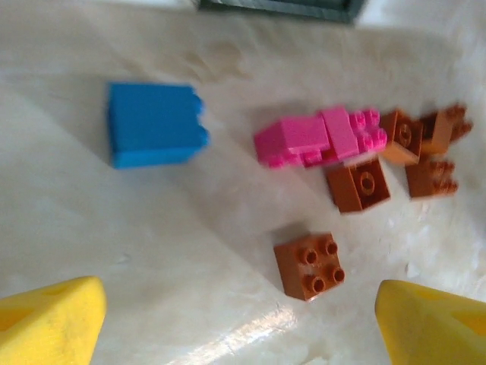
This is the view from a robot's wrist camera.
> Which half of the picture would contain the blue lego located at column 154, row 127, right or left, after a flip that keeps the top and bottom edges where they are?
Right
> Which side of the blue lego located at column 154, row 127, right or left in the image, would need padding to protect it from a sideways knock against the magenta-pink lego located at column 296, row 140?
Right
